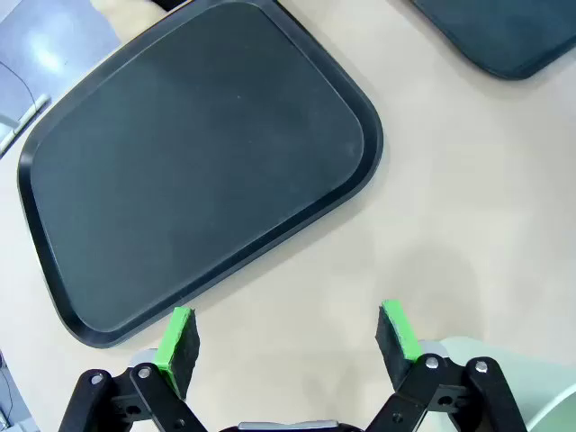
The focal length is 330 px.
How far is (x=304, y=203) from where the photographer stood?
0.255 metres

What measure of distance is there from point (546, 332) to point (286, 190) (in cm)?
27.5

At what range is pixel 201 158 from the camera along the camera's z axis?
0.883 feet

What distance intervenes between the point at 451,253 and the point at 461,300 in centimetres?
4.0

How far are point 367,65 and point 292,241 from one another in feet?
0.566

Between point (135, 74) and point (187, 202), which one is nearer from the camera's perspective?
point (187, 202)

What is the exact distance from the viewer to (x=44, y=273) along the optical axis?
262mm

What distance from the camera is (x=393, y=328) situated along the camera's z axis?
0.111 metres

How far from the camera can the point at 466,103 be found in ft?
0.833

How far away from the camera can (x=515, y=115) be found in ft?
0.812

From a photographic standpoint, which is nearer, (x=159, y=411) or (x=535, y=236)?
(x=159, y=411)

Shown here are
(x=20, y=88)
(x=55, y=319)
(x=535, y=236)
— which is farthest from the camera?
(x=20, y=88)

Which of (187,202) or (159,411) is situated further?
(187,202)

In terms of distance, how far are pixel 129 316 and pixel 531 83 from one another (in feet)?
1.497

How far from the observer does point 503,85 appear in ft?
0.827

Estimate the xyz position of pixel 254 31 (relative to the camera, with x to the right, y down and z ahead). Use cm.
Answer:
(-3.2, -18.6, 28.1)

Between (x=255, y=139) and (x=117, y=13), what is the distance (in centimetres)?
31.3

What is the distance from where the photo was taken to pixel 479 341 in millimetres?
228

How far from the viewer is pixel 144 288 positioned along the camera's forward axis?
0.260 meters

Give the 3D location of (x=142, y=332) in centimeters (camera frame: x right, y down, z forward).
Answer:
(-12.8, 9.8, 25.7)

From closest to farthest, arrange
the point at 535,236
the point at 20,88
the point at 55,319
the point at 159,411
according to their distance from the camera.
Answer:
the point at 159,411 < the point at 535,236 < the point at 55,319 < the point at 20,88

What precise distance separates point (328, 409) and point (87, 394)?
0.695 ft

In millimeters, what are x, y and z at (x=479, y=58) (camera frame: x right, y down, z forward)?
(189, -161, 254)
